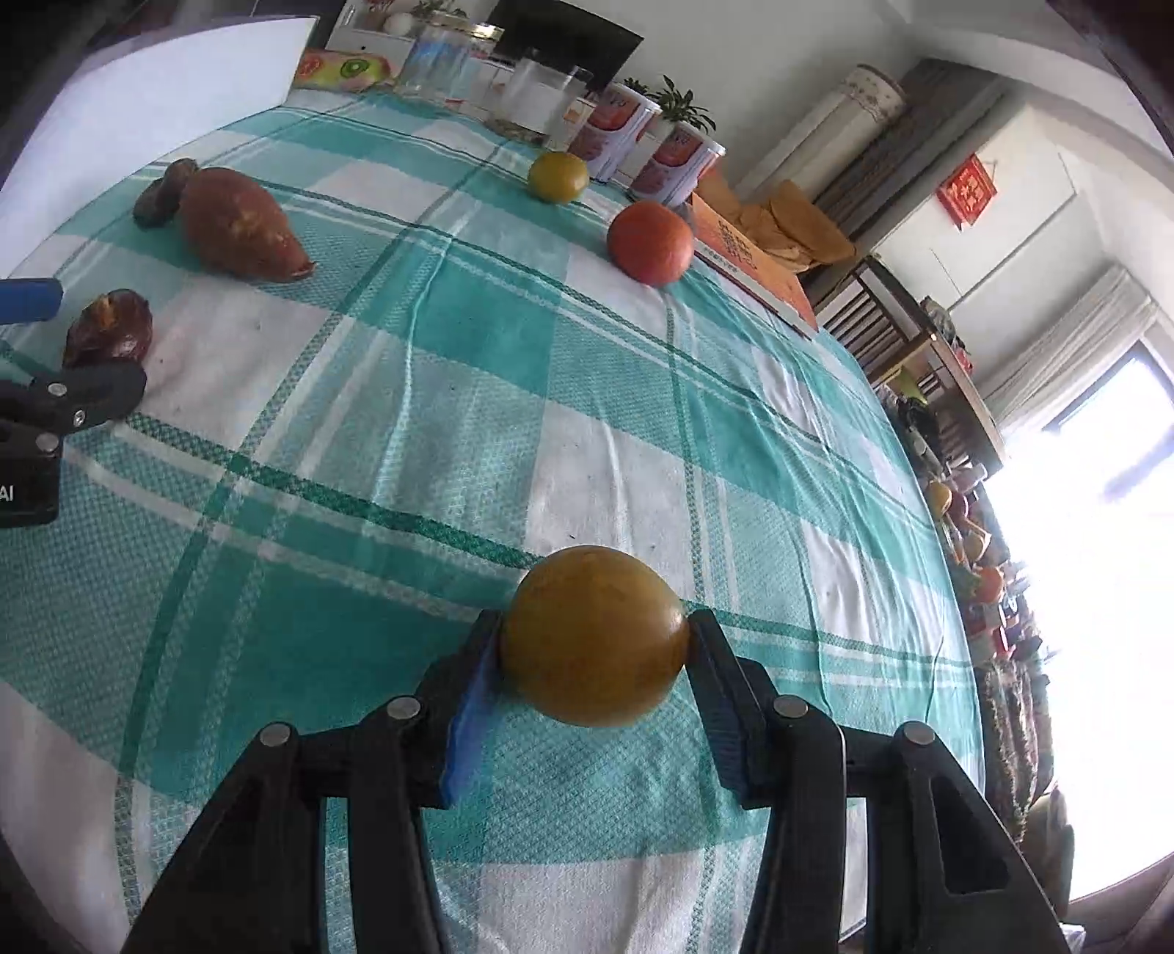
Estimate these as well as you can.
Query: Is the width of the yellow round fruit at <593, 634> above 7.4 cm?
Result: Nope
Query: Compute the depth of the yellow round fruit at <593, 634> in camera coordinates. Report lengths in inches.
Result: Roughly 3.9 in.
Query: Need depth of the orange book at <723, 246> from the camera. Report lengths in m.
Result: Its depth is about 0.438 m.
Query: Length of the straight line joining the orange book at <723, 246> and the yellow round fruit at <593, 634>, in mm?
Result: Straight line: 490 mm.
